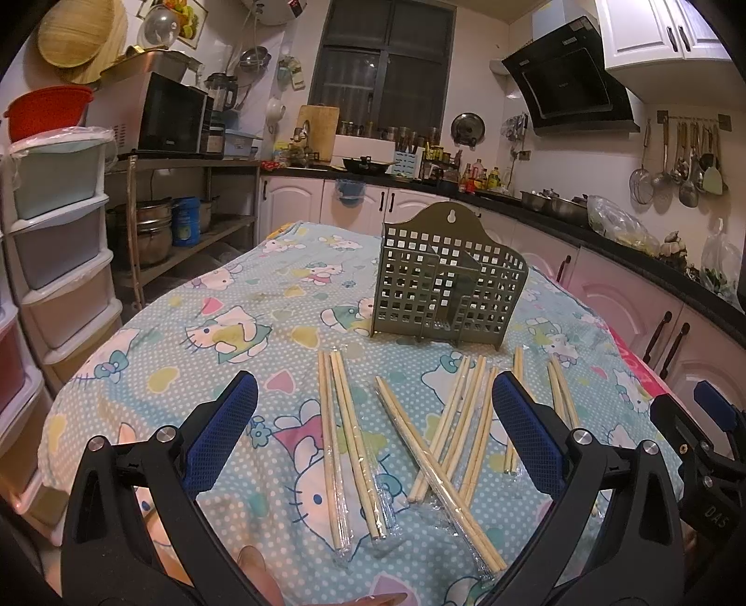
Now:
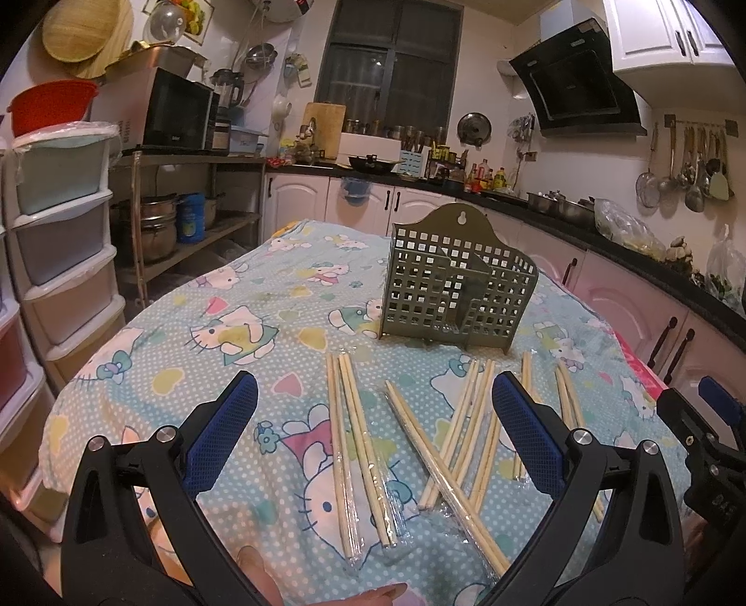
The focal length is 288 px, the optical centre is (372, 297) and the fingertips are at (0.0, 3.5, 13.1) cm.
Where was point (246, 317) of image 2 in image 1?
[240, 316]
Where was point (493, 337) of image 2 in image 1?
[484, 333]
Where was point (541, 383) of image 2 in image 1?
[533, 378]
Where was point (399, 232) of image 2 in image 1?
[390, 232]
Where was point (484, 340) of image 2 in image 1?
[475, 336]
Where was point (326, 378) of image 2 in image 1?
[318, 374]
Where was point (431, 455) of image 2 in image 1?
[421, 449]
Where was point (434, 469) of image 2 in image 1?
[424, 462]
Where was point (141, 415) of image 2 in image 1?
[137, 412]
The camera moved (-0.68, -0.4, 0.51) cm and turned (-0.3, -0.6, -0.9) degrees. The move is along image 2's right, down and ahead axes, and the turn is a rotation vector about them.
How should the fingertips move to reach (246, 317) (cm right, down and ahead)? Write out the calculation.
Match in image 1: (240, 316)
Lens distortion: small
With the camera's turn undone = (240, 316) rotated by (0.3, 0.6, 0.9) degrees = (243, 312)
Parallax in y = 312 − 317 = -5 px, too small to triangulate
Depth ≈ 32.0 cm
Right of the camera ≈ -15.0 cm
Down from the camera ≈ 2.4 cm
From the fingertips = (right, down, depth) − fingertips = (-15.0, 2.4, 32.0) − (0.0, 3.5, 13.1) = (-15.0, -1.1, 18.9) cm
Between the fingers? no
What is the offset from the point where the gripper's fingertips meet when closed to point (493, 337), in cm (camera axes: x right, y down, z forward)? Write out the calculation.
Match in image 1: (484, 333)
Lens distortion: small
With the camera's turn undone = (484, 333) rotated by (0.3, 0.6, 0.9) degrees = (487, 333)
Parallax in x = 487 − 493 = -6 px, too small to triangulate
Depth ≈ 33.5 cm
Right of the camera ≈ 15.0 cm
Down from the camera ≈ 5.0 cm
From the fingertips = (right, down, depth) − fingertips = (15.0, 5.0, 33.5) − (0.0, 3.5, 13.1) = (15.0, 1.5, 20.4) cm
Between the fingers? no
